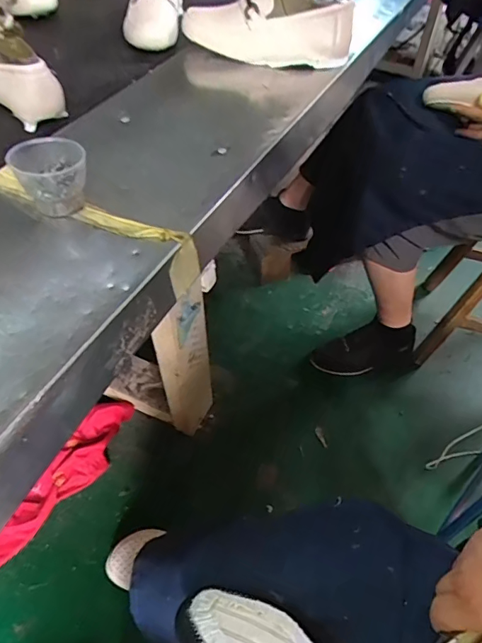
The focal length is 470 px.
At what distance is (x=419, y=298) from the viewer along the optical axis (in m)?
1.342

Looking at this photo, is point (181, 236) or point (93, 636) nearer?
point (181, 236)

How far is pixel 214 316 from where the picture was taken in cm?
124.8

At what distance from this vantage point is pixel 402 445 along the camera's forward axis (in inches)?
41.51

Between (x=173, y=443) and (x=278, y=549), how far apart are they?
67.0 centimetres

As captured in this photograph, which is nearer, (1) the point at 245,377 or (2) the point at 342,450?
(2) the point at 342,450

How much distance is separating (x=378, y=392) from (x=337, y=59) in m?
0.732

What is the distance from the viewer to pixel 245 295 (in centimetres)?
134.0

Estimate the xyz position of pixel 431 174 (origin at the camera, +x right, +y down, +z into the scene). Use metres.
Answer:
(0.333, -0.254, 0.819)

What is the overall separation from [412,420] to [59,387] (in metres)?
0.939

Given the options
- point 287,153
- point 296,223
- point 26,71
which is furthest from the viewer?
point 296,223

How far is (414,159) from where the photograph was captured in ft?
2.745

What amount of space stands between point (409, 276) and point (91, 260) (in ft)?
2.409

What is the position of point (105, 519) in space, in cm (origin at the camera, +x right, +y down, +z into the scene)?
(-27.0, 39.9, 95.4)

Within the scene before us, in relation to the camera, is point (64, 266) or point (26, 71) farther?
point (26, 71)

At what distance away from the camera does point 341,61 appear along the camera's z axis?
27.93 inches

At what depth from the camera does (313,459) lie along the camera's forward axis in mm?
1032

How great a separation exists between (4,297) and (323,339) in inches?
37.15

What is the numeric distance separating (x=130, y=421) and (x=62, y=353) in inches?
29.67

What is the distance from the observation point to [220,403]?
111.4 centimetres

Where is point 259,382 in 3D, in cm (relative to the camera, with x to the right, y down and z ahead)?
(4.7, 15.2, 115.1)

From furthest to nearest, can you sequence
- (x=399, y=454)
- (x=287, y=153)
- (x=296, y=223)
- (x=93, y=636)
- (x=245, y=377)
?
1. (x=296, y=223)
2. (x=245, y=377)
3. (x=399, y=454)
4. (x=93, y=636)
5. (x=287, y=153)

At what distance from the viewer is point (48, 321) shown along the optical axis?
0.387 meters
